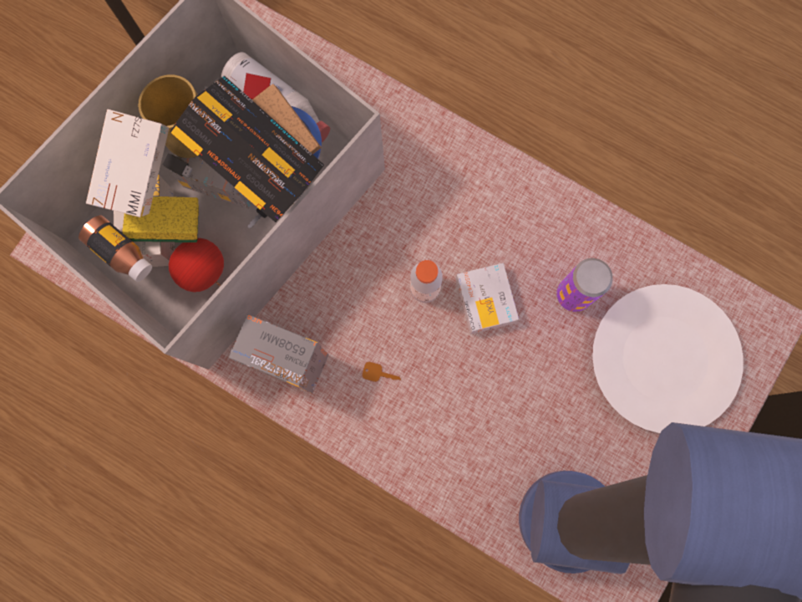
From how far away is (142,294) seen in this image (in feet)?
4.064

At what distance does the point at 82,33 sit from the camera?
2.004 m

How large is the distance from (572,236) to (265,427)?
0.896 m

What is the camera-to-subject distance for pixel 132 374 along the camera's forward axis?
1864mm

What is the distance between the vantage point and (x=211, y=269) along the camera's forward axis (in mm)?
1178

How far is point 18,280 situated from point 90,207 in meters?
0.778

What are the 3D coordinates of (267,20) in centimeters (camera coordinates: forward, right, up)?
(131.4, -21.1, 44.3)

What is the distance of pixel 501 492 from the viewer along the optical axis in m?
1.187

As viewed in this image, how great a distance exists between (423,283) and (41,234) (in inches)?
19.85

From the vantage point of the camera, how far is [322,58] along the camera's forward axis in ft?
4.271

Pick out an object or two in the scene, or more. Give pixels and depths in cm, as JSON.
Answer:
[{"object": "bottle", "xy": [425, 281], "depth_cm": 111.1}, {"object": "can", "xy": [585, 284], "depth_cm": 110.0}]

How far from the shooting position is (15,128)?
1965mm

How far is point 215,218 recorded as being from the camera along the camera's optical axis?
1.257 m

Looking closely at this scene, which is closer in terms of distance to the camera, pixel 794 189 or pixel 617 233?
pixel 617 233

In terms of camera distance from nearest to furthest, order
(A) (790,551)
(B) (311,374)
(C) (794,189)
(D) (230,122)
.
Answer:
(A) (790,551), (D) (230,122), (B) (311,374), (C) (794,189)

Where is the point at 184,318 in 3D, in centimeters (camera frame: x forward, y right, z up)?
(123.2, -32.1, -2.7)

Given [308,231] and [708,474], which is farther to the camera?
[308,231]

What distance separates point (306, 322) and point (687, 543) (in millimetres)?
794
